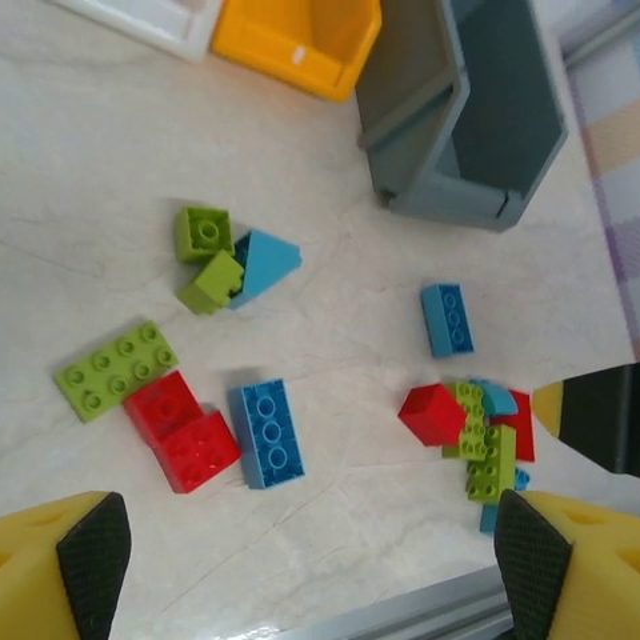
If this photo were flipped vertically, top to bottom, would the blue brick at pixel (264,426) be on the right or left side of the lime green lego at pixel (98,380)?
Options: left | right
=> right
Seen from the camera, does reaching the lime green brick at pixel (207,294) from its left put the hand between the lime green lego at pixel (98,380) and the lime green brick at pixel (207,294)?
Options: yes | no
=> yes
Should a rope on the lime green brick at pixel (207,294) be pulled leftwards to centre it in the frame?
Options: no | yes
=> no
